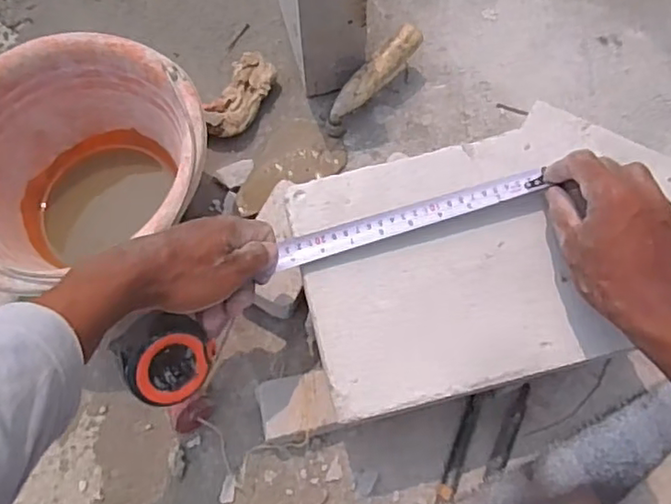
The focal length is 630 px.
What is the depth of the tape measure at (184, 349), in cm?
50.7
